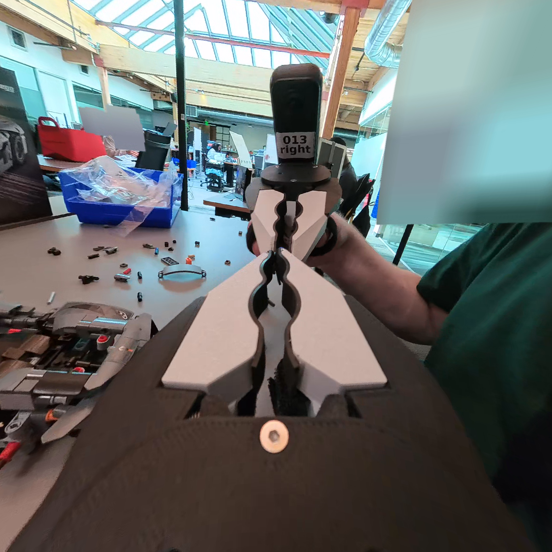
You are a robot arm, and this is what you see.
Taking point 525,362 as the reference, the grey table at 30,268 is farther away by 14.6 cm.
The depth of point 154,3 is 477.2 cm.
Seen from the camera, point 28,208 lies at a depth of 48.6 cm.
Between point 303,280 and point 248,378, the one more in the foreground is point 248,378.
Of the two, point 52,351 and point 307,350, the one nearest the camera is point 307,350.
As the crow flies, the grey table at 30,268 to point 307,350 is 44.5 cm.
